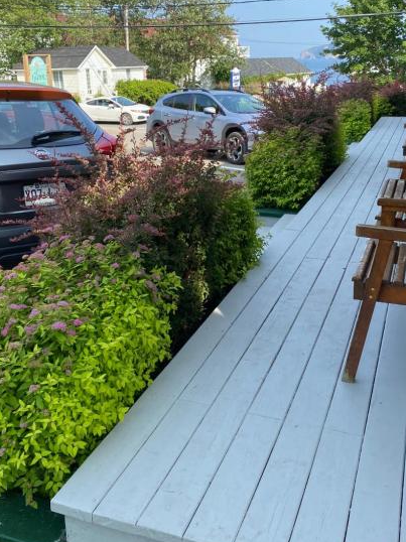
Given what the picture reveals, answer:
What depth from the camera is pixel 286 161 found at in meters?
5.32

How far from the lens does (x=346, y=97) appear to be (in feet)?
32.4

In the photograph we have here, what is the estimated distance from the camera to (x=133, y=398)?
221 centimetres

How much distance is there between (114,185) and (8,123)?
1370 mm

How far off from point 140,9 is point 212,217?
49.9 meters

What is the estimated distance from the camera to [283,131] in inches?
225

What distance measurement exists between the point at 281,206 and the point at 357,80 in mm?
8507

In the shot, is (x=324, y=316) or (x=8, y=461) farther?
(x=324, y=316)

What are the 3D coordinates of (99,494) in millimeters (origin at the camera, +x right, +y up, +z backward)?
(-318, -683, -1766)

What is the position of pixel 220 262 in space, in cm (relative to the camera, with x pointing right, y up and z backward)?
(10, 5, -317)

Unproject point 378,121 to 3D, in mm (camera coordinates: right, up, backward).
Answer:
(3727, 3177, -11442)

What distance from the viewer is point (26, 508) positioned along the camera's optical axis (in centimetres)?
190

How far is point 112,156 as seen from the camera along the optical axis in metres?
2.88

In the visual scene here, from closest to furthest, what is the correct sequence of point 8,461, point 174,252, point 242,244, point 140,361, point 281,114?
point 8,461 → point 140,361 → point 174,252 → point 242,244 → point 281,114

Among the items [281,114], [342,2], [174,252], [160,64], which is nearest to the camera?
[174,252]

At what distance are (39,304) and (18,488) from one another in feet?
2.08

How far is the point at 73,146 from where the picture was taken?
383 centimetres

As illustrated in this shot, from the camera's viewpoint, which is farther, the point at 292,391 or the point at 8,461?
the point at 292,391

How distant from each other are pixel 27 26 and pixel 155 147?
4305 centimetres

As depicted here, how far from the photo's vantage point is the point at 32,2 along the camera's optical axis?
41.6m

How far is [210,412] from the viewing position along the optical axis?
2159mm

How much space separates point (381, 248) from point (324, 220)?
251cm

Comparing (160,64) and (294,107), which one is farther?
(160,64)
